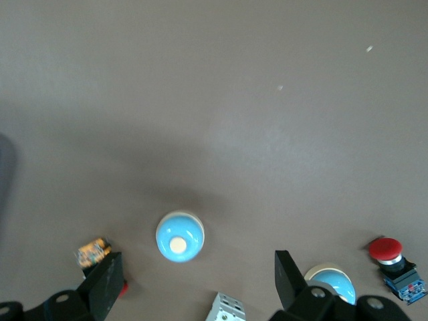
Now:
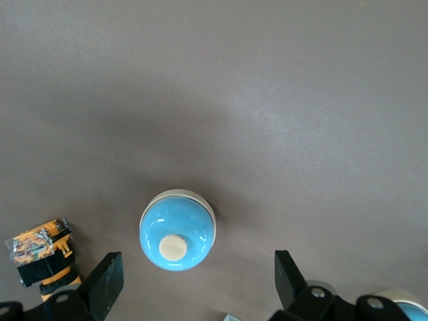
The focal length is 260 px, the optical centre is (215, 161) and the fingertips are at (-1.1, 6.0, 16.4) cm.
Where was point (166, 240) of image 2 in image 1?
[173, 241]
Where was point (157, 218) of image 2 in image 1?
[166, 229]
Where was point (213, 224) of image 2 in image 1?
[202, 229]
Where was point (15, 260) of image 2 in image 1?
[80, 264]
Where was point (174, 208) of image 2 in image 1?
[176, 222]
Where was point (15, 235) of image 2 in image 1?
[78, 247]
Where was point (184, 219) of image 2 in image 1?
[183, 228]
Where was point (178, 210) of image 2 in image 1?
[179, 223]
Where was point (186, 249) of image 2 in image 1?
[186, 245]
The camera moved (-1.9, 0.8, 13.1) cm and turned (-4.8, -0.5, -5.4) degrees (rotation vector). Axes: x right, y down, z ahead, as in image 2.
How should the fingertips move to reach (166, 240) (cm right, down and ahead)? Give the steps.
Same point in image 1: (173, 241)
Lens distortion: small
Without the rotation = (173, 241) rotated by (4.8, 0.5, 5.4) degrees = (170, 214)
Shift in y = 214 - 240 = -26 px
Pixels from centre = 214 - 161 = 53 px
Depth = (focal length * move down - pixels from centre * move ahead) / shift = (260 * 0.8 - 53 * 13.1) / (-26) = (208 - 694.3) / (-26) = -486.3 / (-26) = 18.7 cm
Right of the camera = (x - centre x) * depth / focal length = (166 - 215) * 18.7 / 260 = -3.5 cm
Down from the camera = (y - centre y) * depth / focal length = (240 - 161) * 18.7 / 260 = 5.7 cm
From the fingertips = (right, down, depth) - fingertips = (-3.5, 5.7, 18.7) - (-1.1, 6.0, 16.4) = (-2.4, -0.3, 2.3) cm
Between the fingers? no
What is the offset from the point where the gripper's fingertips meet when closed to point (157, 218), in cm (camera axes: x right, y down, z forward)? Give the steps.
Same point in image 1: (166, 229)
Lens distortion: small
Without the rotation = (166, 229) rotated by (4.8, 0.5, 5.4) degrees = (164, 201)
Shift in y = 201 - 218 = -17 px
Pixels from centre = 201 - 161 = 40 px
Depth = (focal length * move down - pixels from centre * move ahead) / shift = (260 * 0.8 - 40 * 13.1) / (-17) = (208 - 524) / (-17) = -316 / (-17) = 18.6 cm
Right of the camera = (x - centre x) * depth / focal length = (157 - 215) * 18.6 / 260 = -4.1 cm
Down from the camera = (y - centre y) * depth / focal length = (218 - 161) * 18.6 / 260 = 4.1 cm
From the fingertips = (right, down, depth) - fingertips = (-4.1, 4.1, 18.6) - (-1.1, 6.0, 16.4) = (-3.0, -1.9, 2.2) cm
Between the fingers? no
